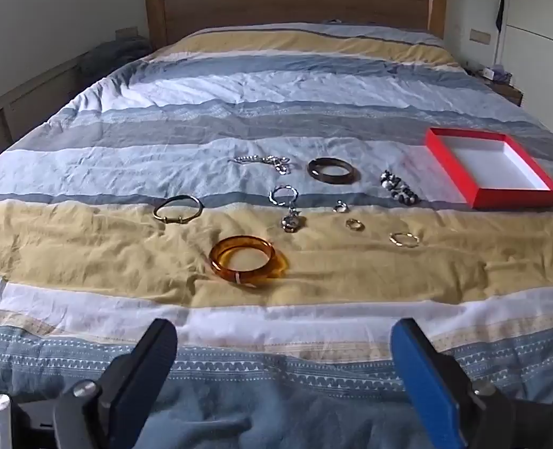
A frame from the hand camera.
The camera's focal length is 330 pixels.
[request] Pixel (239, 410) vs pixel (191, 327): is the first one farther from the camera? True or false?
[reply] False
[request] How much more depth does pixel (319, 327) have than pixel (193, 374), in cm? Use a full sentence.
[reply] The range offset of pixel (319, 327) beyond pixel (193, 374) is 6 centimeters.
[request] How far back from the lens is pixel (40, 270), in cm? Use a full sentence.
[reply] In camera coordinates, pixel (40, 270) has a depth of 35 centimeters.
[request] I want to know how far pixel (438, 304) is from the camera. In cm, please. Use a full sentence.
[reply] The camera is separated from pixel (438, 304) by 31 centimeters.
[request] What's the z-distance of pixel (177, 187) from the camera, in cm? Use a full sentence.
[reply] The camera depth at pixel (177, 187) is 49 centimeters.
